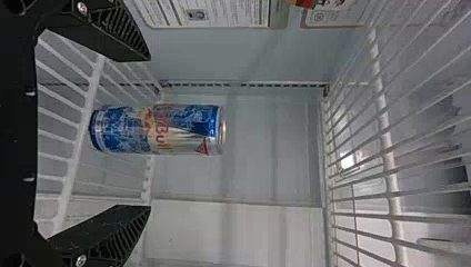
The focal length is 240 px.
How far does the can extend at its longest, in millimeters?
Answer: 135 millimetres
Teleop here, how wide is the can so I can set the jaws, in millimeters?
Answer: 49 millimetres
